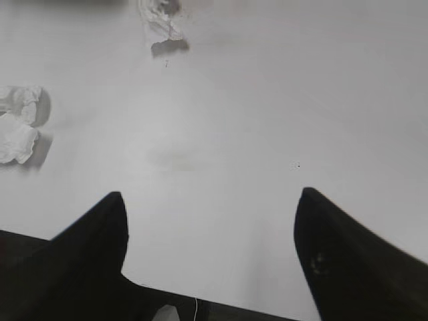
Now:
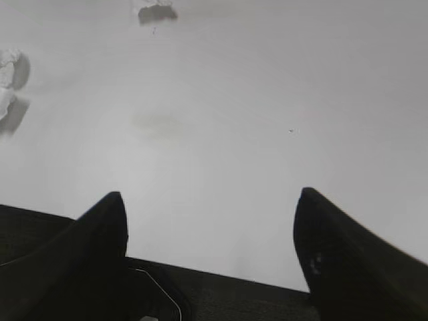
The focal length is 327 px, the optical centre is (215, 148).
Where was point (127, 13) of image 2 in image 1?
[140, 45]
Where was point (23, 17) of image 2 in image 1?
[42, 52]
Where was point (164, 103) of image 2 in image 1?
[177, 139]
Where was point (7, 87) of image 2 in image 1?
[30, 125]
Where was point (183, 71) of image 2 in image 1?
[195, 106]
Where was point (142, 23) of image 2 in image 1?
[154, 56]
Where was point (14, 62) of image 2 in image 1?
[36, 101]
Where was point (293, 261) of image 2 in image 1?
[299, 294]
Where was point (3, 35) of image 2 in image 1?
[23, 70]
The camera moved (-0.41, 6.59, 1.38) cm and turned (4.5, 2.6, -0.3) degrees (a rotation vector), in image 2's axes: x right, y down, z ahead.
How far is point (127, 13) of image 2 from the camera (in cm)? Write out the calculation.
Same point in image 1: (140, 45)
Lens distortion: small
With the camera's turn undone = (140, 45) rotated by (-4.5, -2.6, 0.3) degrees = (126, 71)
Disparity in y = 71 - 13 = 58 px
Pixels from centre = 71 - 148 = -77 px
Depth = (focal length · move down - pixels from centre · move ahead) / disparity = (327 · 6.59 - (-77) · 1.38) / 58 = (2154.93 - (-106.26)) / 58 = 2261.19 / 58 = 39.0 cm
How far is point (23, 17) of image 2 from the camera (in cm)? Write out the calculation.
Same point in image 1: (42, 52)
Lens distortion: small
With the camera's turn undone = (42, 52) rotated by (-4.5, -2.6, 0.3) degrees = (27, 76)
Disparity in y = 76 - 17 = 59 px
Pixels from centre = 76 - 148 = -72 px
Depth = (focal length · move down - pixels from centre · move ahead) / disparity = (327 · 6.59 - (-72) · 1.38) / 59 = (2154.93 - (-99.36)) / 59 = 2254.29 / 59 = 38.2 cm
